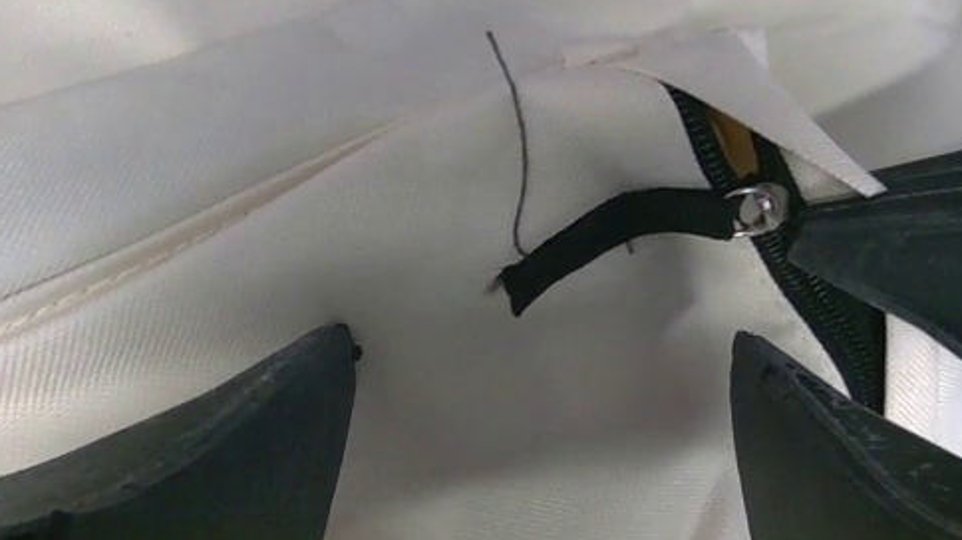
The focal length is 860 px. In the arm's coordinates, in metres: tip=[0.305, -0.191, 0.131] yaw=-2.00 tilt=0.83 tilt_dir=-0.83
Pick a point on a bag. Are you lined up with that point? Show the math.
Bag: at (148, 135)
Where the gripper would land if it went straight down: (514, 332)
Offset right in the image: about -0.062 m
Offset up in the image: about 0.037 m
Image right, in the arm's axes = (cos(yaw), sin(yaw)) = (cos(-2.00), sin(-2.00)) = (-0.416, -0.909)
Image up, in the arm's axes = (-sin(yaw), cos(yaw)) = (0.909, -0.416)
Move = offset right * image right + offset up * image up = -0.062 * (-0.416, -0.909) + 0.037 * (0.909, -0.416) = (0.059, 0.041) m
Target = tip + move = (0.305, -0.191) + (0.059, 0.041) = (0.364, -0.150) m
Distance to move = sqrt(0.059^2 + 0.041^2) = 0.072 m
Lined up (within 0.02 m)? 0.072 >= 0.02, so no
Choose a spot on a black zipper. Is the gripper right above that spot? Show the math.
Black zipper: at (843, 322)
Where the gripper would land if it went straight down: (514, 332)
Offset right in the image: about 0.065 m
Offset up in the image: about 0.000 m
Image right, in the arm's axes = (cos(yaw), sin(yaw)) = (cos(-2.00), sin(-2.00)) = (-0.416, -0.909)
Image up, in the arm's axes = (-sin(yaw), cos(yaw)) = (0.909, -0.416)
Move = offset right * image right + offset up * image up = 0.065 * (-0.416, -0.909) + 0.000 * (0.909, -0.416) = (-0.027, -0.059) m
Target = tip + move = (0.305, -0.191) + (-0.027, -0.059) = (0.278, -0.250) m
Distance to move = sqrt((-0.027)^2 + (-0.059)^2) = 0.065 m
Lined up (within 0.02 m)? 0.065 >= 0.02, so no
